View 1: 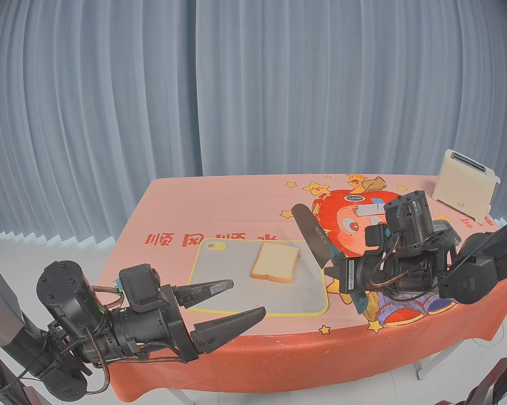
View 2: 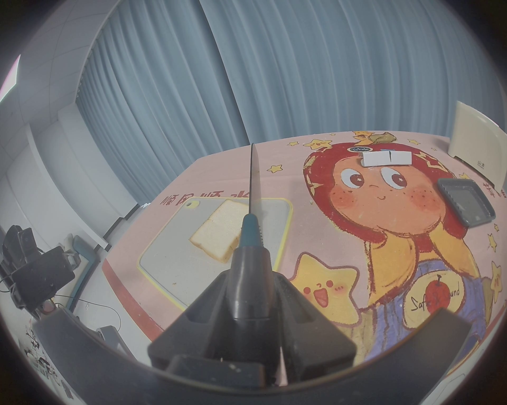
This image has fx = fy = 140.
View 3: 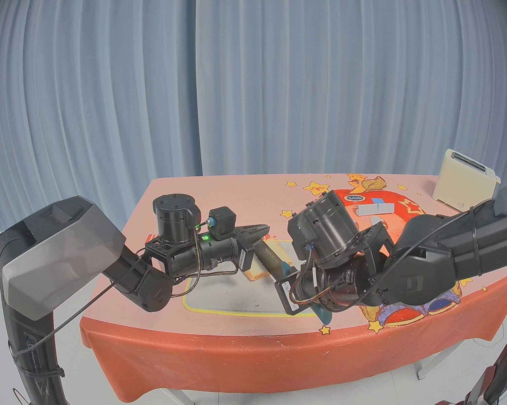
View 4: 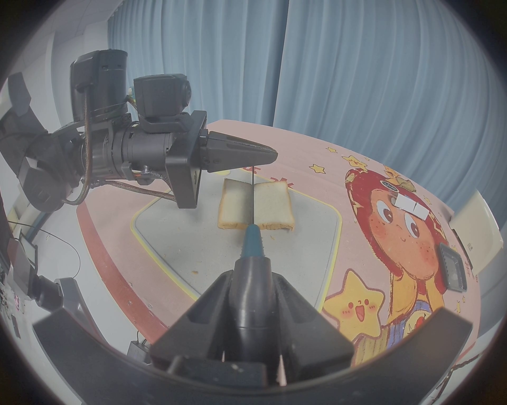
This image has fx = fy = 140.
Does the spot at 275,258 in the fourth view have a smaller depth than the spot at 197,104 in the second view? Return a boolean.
true
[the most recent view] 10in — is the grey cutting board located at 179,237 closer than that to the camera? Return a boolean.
true
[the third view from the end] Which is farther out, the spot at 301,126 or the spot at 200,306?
spot at 301,126
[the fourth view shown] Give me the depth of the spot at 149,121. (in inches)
3.1
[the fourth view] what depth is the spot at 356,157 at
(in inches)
14.0
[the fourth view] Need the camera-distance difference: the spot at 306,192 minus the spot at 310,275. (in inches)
3.7
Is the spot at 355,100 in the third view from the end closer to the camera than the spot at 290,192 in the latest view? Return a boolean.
false
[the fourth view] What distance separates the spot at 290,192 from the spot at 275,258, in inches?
4.5
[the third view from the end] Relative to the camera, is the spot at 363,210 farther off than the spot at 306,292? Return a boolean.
true
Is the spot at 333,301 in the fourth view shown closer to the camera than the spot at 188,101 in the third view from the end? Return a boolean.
true
